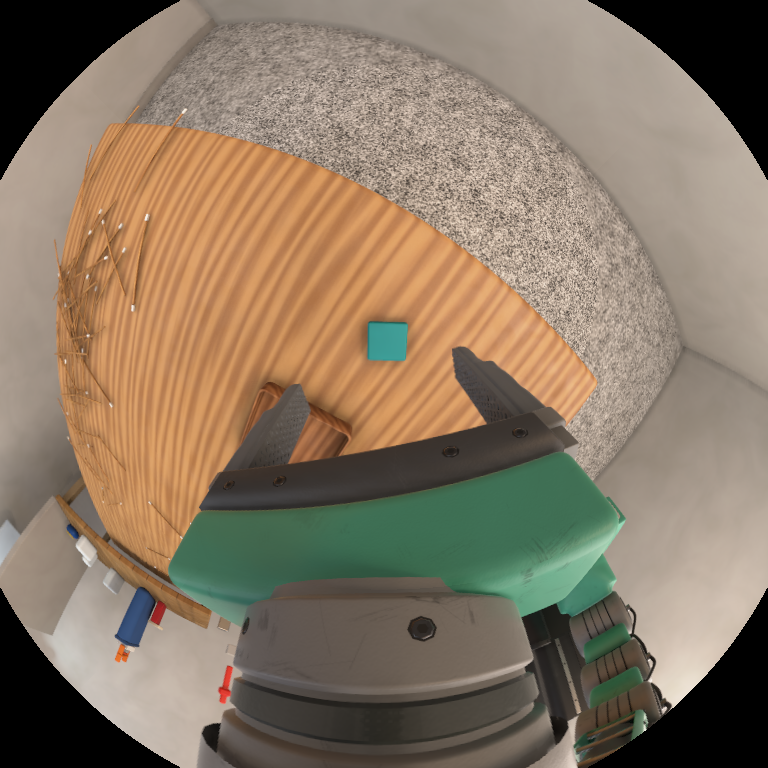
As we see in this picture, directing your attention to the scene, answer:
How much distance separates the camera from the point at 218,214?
0.802ft

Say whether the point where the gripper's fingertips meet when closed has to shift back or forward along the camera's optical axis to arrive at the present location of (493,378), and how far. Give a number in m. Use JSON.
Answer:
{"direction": "back", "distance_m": 0.066}

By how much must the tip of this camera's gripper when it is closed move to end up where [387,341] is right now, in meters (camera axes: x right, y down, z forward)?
(0.009, -0.049, 0.125)

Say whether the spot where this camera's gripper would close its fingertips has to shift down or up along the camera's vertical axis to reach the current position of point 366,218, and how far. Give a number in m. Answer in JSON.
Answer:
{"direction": "up", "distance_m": 0.190}

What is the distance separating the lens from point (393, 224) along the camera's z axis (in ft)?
0.872

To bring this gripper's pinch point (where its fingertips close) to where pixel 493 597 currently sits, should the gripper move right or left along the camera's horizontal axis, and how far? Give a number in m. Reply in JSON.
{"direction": "right", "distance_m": 0.023}

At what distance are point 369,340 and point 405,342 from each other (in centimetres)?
4.3

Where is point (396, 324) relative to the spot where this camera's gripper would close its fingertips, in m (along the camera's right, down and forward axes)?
(0.019, -0.068, 0.117)

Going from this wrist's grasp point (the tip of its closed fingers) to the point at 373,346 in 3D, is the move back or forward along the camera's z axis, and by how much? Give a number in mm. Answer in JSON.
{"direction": "forward", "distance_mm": 127}

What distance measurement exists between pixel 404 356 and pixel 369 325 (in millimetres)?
57

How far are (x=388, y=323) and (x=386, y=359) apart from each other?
0.147 feet

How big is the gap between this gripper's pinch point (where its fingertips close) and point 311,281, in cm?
18.0

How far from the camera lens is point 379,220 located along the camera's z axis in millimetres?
263

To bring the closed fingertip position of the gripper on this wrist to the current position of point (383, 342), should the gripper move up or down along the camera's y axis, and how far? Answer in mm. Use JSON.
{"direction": "up", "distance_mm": 47}

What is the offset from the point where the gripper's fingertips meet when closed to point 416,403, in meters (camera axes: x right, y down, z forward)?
(0.049, 0.029, 0.173)

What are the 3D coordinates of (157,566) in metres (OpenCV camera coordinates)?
(-1.117, 0.900, 0.710)

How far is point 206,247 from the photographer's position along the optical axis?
261mm

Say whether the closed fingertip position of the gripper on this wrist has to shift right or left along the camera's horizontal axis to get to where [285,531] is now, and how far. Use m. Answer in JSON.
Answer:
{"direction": "left", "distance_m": 0.019}

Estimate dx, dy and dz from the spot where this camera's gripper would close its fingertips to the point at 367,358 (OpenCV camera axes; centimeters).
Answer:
(-1.6, -2.9, 13.5)

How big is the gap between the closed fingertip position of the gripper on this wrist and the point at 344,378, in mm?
163
